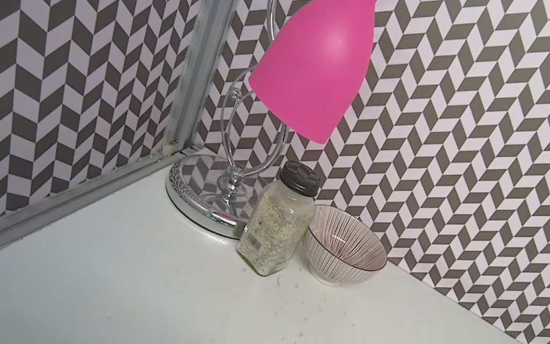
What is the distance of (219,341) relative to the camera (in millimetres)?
307

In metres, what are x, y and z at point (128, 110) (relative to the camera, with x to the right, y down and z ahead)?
(-0.177, -0.066, 0.515)

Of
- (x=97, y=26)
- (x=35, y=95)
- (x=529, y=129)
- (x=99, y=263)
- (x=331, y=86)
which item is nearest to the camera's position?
(x=331, y=86)

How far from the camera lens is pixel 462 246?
21.15 inches

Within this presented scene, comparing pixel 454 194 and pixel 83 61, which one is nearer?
pixel 83 61

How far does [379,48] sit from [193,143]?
1.060 feet

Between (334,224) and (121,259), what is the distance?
0.835 ft

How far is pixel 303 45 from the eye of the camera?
0.286 m

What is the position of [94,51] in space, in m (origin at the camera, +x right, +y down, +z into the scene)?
(-0.172, -0.106, 0.422)

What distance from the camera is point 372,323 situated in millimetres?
406

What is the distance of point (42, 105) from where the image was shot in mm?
393

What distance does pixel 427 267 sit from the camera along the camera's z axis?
0.563 metres

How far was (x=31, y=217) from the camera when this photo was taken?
1.381ft

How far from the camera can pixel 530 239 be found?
0.504 metres

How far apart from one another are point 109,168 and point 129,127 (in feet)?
0.195

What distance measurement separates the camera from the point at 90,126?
18.19 inches

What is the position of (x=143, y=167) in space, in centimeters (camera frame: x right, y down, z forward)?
(-17.9, 0.1, 56.3)

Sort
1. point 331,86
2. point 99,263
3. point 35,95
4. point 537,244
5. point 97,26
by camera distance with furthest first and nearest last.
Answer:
point 537,244, point 97,26, point 35,95, point 99,263, point 331,86

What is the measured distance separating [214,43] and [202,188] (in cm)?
21.3

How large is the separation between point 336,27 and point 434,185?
33.7 cm

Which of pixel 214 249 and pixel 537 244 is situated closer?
pixel 214 249

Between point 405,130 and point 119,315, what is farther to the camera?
point 405,130

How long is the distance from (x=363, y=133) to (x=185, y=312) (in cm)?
34.8
